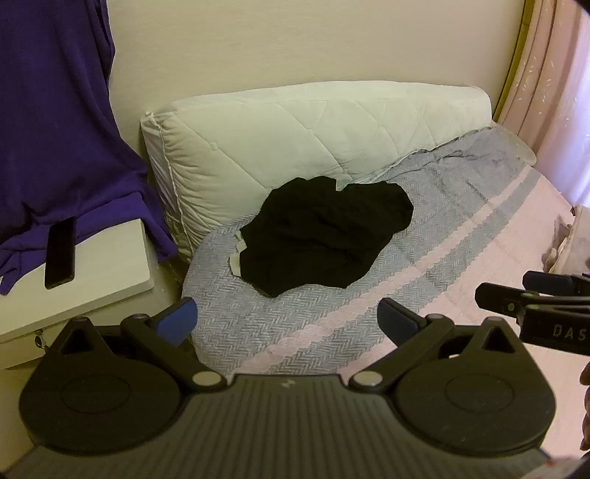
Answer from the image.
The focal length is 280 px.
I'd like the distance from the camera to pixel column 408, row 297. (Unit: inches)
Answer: 21.0
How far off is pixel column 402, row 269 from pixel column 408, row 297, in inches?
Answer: 2.8
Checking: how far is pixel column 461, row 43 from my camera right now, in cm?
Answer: 73.3
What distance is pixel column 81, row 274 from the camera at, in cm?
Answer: 40.1
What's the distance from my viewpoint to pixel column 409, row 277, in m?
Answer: 0.565
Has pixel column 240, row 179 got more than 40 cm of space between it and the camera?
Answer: Yes
